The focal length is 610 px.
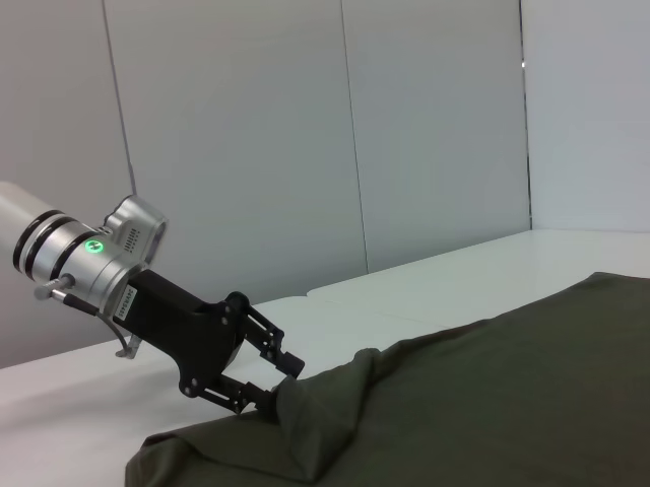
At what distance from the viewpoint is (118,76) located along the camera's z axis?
3.034ft

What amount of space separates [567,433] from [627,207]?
0.834 meters

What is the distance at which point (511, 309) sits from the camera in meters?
0.752

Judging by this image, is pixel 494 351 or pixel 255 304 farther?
pixel 255 304

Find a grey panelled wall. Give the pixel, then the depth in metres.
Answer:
(306, 151), 1.082 metres

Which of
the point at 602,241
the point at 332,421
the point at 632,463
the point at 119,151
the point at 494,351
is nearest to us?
the point at 632,463

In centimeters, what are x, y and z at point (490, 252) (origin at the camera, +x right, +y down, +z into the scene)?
(29.6, 1.3, 114.8)

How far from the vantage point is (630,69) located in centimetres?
108.6

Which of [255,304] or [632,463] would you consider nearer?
[632,463]

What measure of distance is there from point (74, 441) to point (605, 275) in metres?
0.670

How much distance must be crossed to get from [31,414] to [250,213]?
514mm

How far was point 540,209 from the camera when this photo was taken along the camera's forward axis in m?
1.305

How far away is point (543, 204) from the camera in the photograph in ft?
4.248

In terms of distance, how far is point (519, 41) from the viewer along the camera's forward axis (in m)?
1.263

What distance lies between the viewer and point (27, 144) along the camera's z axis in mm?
870

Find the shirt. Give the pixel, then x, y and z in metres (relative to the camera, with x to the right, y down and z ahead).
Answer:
(486, 396), at (0.125, 0.122, 0.497)

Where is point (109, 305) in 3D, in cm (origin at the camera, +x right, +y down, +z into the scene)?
(-18.7, 5.1, 52.1)

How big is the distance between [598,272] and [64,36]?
0.817 meters

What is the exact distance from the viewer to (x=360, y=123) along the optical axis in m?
1.129
